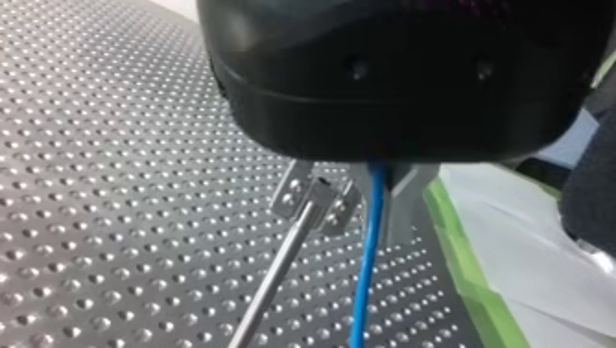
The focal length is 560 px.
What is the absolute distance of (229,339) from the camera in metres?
0.30

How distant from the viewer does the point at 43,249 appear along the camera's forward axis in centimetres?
30.4

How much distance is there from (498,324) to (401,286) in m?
0.09

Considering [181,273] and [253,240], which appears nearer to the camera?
[181,273]

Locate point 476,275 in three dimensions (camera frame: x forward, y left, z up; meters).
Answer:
(0.497, -0.153, -0.092)

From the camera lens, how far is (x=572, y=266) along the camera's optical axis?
67.7cm

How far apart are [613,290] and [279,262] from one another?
0.59 meters

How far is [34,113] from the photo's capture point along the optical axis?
0.42 meters

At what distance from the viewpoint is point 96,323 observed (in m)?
0.28

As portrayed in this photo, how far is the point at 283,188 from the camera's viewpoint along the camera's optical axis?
8.64 inches

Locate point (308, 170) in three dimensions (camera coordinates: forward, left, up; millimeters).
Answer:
(217, 0, 1)

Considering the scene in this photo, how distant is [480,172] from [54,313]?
673 millimetres

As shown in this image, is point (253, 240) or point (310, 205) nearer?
point (310, 205)

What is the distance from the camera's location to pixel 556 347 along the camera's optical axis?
0.45m

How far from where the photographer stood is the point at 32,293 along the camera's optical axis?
272 mm

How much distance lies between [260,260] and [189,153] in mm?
132

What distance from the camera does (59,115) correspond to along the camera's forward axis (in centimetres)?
42.7

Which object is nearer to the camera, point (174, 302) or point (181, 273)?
point (174, 302)

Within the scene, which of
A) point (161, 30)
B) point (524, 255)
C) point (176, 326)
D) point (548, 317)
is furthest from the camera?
point (161, 30)

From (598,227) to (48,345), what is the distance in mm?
767

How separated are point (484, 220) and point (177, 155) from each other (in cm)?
37.0

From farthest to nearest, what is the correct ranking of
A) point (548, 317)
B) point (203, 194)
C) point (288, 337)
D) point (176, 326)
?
point (548, 317)
point (203, 194)
point (288, 337)
point (176, 326)

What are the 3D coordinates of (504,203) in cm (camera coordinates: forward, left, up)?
(75.3, -26.9, -4.0)
